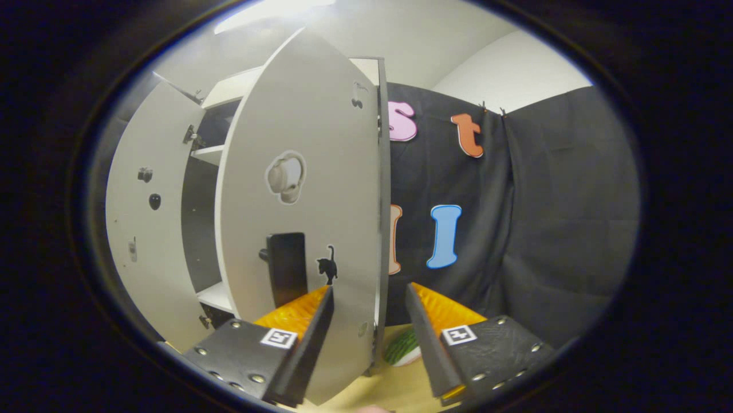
Query: Depth of pixel <213, 240> from the viewer?
[A] 0.901 m
[B] 1.919 m
[C] 0.424 m
Result: C
Query: Pixel <371, 97>: less than 0.2 m from camera?
[A] No
[B] Yes
Result: A
Query: Quick one: depth of pixel <515, 274>?
[A] 0.682 m
[B] 0.362 m
[C] 1.288 m
Result: A
Query: the depth at pixel <429, 279>?
[A] 0.353 m
[B] 0.747 m
Result: B
